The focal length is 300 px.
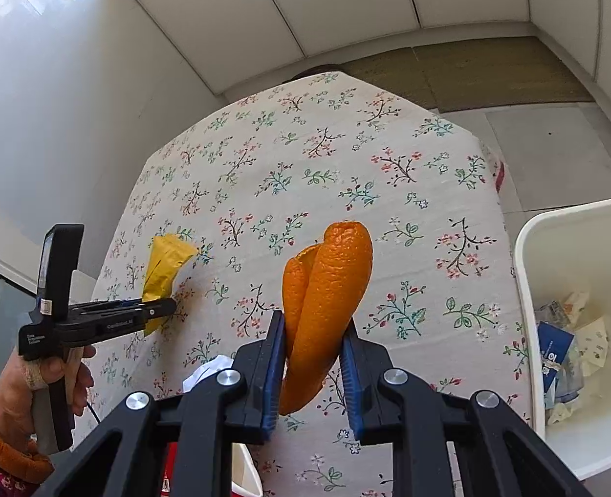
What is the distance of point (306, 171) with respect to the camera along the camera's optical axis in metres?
0.344

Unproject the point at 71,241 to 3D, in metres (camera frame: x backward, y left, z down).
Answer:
(-0.197, 0.197, -0.006)

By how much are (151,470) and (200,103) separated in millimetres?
1144

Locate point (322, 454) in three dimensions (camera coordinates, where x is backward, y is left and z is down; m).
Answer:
(-0.197, -0.012, 0.162)

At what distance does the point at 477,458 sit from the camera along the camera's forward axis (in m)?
0.048

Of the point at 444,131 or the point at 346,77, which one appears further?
the point at 346,77

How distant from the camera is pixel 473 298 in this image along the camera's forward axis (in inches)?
7.97

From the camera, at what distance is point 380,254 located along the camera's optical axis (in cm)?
25.7

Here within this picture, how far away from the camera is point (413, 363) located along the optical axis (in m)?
0.203

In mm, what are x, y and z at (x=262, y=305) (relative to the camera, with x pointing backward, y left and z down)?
(-286, 42, 55)

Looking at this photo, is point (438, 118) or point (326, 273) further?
point (438, 118)

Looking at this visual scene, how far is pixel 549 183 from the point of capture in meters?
0.445

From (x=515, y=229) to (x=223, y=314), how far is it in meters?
0.499

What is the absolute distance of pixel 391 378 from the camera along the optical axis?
0.073 meters

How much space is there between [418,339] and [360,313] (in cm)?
5.3

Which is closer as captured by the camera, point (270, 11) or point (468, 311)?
point (468, 311)

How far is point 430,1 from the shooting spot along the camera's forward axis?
617 millimetres

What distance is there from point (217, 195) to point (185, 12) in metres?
0.819

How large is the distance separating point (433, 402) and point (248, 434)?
4.6 centimetres

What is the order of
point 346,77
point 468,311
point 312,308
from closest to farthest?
point 312,308, point 468,311, point 346,77

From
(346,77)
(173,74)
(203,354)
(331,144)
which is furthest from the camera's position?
(173,74)

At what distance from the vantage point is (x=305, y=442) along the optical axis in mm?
207

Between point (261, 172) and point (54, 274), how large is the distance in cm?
27.0
